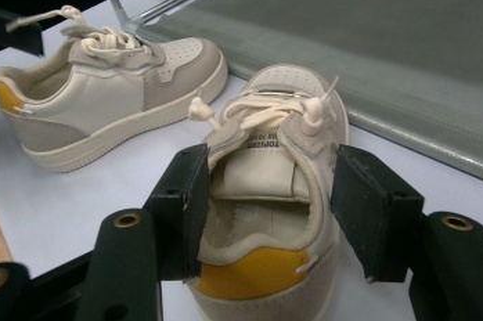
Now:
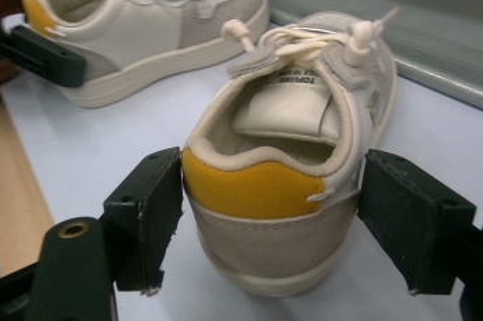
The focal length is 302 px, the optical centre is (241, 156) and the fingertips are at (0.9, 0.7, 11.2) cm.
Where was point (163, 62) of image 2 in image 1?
[130, 124]
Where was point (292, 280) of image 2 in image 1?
out of view
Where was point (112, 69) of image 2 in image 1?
[81, 136]
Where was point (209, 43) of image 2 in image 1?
[172, 103]
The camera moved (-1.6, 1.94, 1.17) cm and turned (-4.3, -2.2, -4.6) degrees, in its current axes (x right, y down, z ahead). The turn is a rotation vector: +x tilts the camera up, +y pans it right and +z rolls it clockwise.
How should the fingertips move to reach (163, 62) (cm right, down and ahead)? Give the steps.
In image 1: (130, 124)
Lens distortion: small
Corrected for the turn = (130, 124) rotated by (4.3, 2.2, 4.6) degrees = (146, 93)
Shift in y = 93 − 62 = 31 px
Pixels from centre = 93 − 156 = -63 px
Depth = (focal length × move down − pixels from centre × move ahead) ÷ shift = (302 × 1.94 − (-63) × 1.17) ÷ 31 = (585.88 − (-73.71)) ÷ 31 = 659.59 ÷ 31 = 21.3 cm
Right of the camera = (x − centre x) × depth ÷ focal length = (163 − 241) × 21.3 ÷ 302 = -5.5 cm
Down from the camera = (y − centre y) × depth ÷ focal length = (62 − 156) × 21.3 ÷ 302 = -6.6 cm
Offset = (right, down, depth) − fingertips = (-5.5, -6.6, 21.3) − (0.9, 0.7, 11.2) = (-6.4, -7.3, 10.1) cm
Is that point where the fingertips would close? no
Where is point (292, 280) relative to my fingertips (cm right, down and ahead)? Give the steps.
In image 1: out of view, so can't triangulate
Estimated depth ≈ 9.2 cm
Right of the camera = (x − centre x) × depth ÷ focal length = (292 − 241) × 9.2 ÷ 302 = 1.6 cm
Down from the camera = (y − centre y) × depth ÷ focal length = (280 − 156) × 9.2 ÷ 302 = 3.8 cm
Offset = (right, down, depth) − fingertips = (1.6, 3.8, 9.2) − (0.9, 0.7, 11.2) = (0.7, 3.1, -2.0) cm
Is that point where the fingertips would close? no
